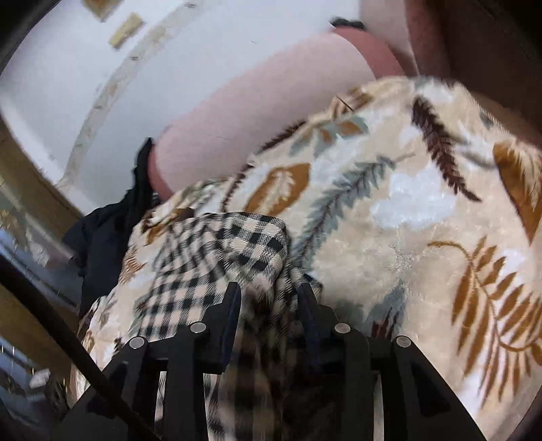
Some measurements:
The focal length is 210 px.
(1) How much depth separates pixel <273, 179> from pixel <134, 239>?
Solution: 8.2 inches.
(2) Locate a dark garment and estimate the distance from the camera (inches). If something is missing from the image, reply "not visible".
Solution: <101, 237>, 20.6 inches
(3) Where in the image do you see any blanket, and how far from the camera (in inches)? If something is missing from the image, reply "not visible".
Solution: <406, 210>, 6.7 inches
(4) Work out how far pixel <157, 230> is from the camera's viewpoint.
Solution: 21.7 inches.
